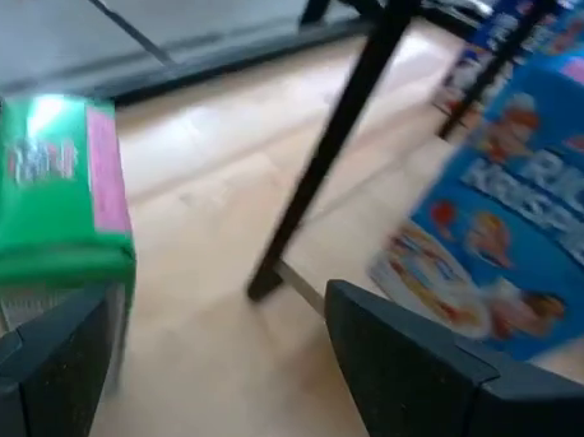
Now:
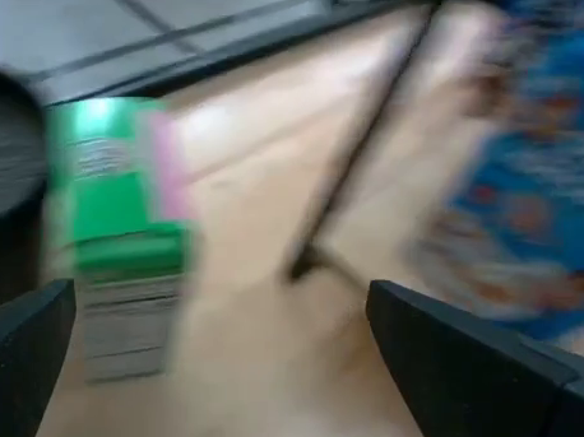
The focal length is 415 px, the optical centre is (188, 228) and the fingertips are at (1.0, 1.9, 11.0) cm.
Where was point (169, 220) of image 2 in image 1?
[111, 231]
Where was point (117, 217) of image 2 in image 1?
[54, 225]
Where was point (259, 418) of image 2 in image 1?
out of view
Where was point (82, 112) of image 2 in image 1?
[30, 109]
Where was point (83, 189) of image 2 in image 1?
[19, 192]
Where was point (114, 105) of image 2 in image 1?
[63, 103]
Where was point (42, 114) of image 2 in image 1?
out of view
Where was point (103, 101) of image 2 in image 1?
[54, 98]
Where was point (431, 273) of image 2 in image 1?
[392, 292]
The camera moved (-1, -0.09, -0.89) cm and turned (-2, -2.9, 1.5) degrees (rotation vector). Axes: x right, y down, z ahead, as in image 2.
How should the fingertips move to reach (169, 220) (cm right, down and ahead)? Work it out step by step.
Match in image 1: (111, 231)
Lens distortion: small
Without the rotation = (111, 231) rotated by (2, 2.9, -1.5) degrees = (132, 218)
Shift in x = 132 − 169 = -37 px
Pixels from centre = 132 − 188 = -56 px
Depth = (focal length × move right − pixels from centre × move ahead) / shift = (415 × (-1) − (-56) × (-0.89)) / (-37) = (-415 − 49.84) / (-37) = -464.84 / (-37) = 12.6 cm
Right of the camera = (x − centre x) × depth / focal length = (169 − 188) × 12.6 / 415 = -0.6 cm
Down from the camera = (y − centre y) × depth / focal length = (220 − 228) × 12.6 / 415 = -0.2 cm
Offset = (right, down, depth) − fingertips = (-0.6, -0.2, 12.6) − (1.0, 1.9, 11.0) = (-1.6, -2.1, 1.6) cm
If I closed now, would that point be between the fingertips? no
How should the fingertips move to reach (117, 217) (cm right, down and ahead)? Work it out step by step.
Match in image 1: (54, 225)
Lens distortion: small
Without the rotation = (54, 225) rotated by (2, 2.9, -1.5) degrees = (77, 214)
Shift in x = 77 − 117 = -40 px
Pixels from centre = 77 − 188 = -111 px
Depth = (focal length × move right − pixels from centre × move ahead) / shift = (415 × (-1) − (-111) × (-0.89)) / (-40) = (-415 − 98.79) / (-40) = -513.79 / (-40) = 12.8 cm
Right of the camera = (x − centre x) × depth / focal length = (117 − 188) × 12.8 / 415 = -2.2 cm
Down from the camera = (y − centre y) × depth / focal length = (217 − 228) × 12.8 / 415 = -0.3 cm
Offset = (right, down, depth) − fingertips = (-2.2, -0.3, 12.8) − (1.0, 1.9, 11.0) = (-3.2, -2.2, 1.8) cm
If I closed now, would that point be between the fingertips? no
